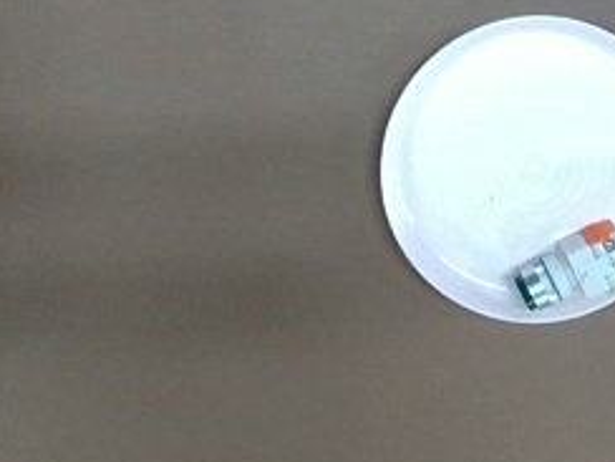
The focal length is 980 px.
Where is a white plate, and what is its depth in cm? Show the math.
Pixel: (538, 130)
Opposite edges: (536, 16), (536, 321)
Span in the image = 321 - 16 = 305 px
Real span ≈ 18.3 cm
Depth = focal length * real span / span in the image = 980 * 18.3 / 305 = 58.8 cm
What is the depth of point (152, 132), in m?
0.599
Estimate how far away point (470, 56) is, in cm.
58.5
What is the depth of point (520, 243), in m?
0.601
